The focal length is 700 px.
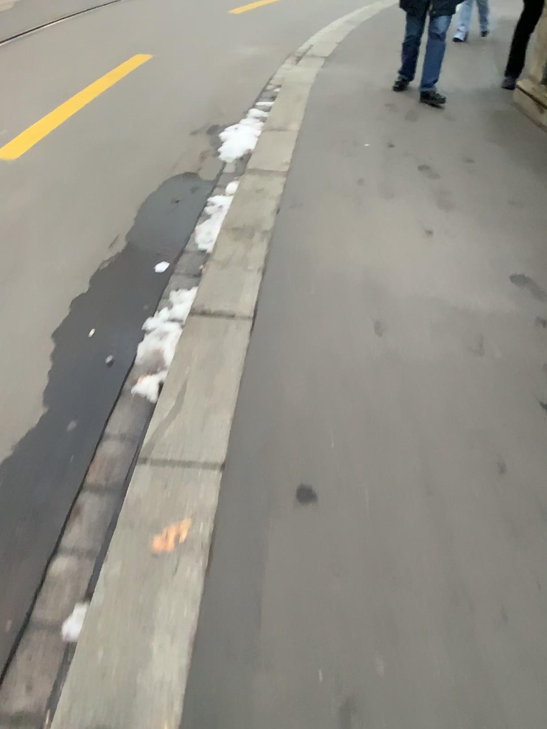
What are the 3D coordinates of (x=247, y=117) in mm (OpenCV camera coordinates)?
(-181, -1721, 4905)

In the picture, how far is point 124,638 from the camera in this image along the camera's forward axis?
1.47 meters

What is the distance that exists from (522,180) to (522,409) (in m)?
2.21

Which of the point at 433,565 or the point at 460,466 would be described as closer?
the point at 433,565

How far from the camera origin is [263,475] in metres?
1.88

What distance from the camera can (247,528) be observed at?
5.67 ft

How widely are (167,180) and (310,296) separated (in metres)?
1.64

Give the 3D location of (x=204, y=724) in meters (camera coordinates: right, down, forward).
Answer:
(-0.13, 0.68, 1.31)

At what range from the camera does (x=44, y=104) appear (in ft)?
16.5

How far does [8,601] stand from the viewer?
163cm

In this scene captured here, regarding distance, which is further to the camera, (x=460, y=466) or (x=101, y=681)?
(x=460, y=466)

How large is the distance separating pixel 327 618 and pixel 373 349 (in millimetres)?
1110

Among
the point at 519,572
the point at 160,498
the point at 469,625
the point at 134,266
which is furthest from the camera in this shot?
the point at 134,266

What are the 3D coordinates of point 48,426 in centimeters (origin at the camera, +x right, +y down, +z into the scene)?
(-69, 19, 215)

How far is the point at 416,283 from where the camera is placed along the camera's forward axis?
2.85 meters

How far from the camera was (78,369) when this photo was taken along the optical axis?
2.41m

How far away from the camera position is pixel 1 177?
3.87 metres

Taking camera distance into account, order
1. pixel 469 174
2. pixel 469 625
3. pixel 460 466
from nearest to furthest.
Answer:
pixel 469 625 → pixel 460 466 → pixel 469 174

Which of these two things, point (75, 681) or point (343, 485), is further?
point (343, 485)

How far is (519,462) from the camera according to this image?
1.96 m

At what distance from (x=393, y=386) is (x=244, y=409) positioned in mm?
495

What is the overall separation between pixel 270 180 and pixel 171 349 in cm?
164

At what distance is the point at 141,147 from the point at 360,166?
1412 mm
